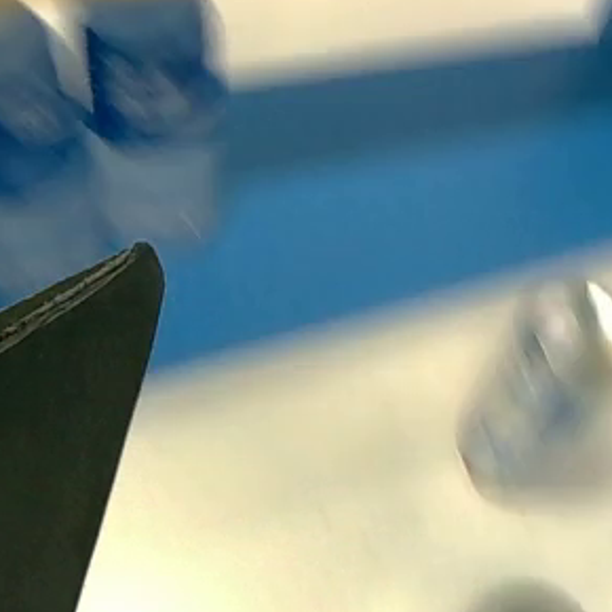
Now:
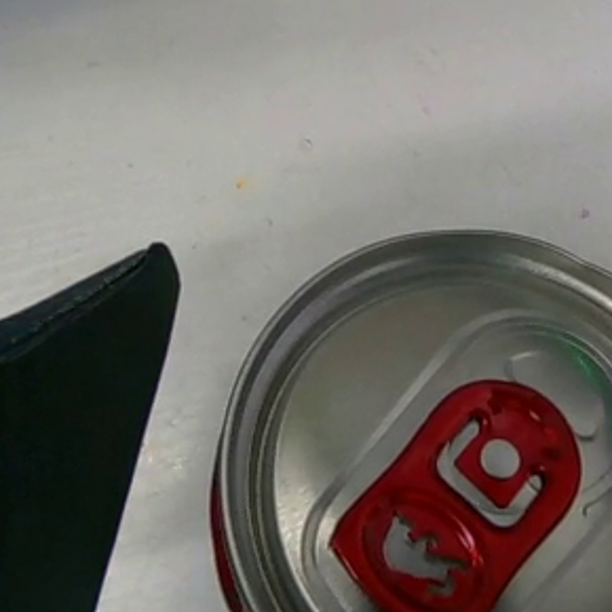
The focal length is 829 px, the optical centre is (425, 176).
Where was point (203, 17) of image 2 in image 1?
[348, 371]
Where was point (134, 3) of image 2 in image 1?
[312, 364]
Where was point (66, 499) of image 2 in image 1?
on the gripper
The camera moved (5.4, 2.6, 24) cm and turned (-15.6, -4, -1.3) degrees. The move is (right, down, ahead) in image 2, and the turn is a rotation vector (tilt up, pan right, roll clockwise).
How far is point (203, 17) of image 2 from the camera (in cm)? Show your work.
Match in image 1: (348, 371)
Lens distortion: small
With the camera's turn undone = (348, 371) rotated by (15.6, 4, 1.3) degrees = (406, 140)
Parallax in x = 406 − 203 = 203 px
Pixels from centre = 406 − 425 = -19 px
Depth = (focal length × move right − pixels from centre × move ahead) / parallax = (829 × 5.4 − (-19) × 24) / 203 = (4476.6 − (-456)) / 203 = 4932.6 / 203 = 24.3 cm
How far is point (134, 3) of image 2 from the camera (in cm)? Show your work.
Match in image 1: (312, 364)
Lens distortion: small
With the camera's turn undone = (312, 364) rotated by (15.6, 4, 1.3) degrees = (371, 133)
Parallax in x = 371 − 134 = 237 px
Pixels from centre = 371 − 425 = -54 px
Depth = (focal length × move right − pixels from centre × move ahead) / parallax = (829 × 5.4 − (-54) × 24) / 237 = (4476.6 − (-1296)) / 237 = 5772.6 / 237 = 24.4 cm
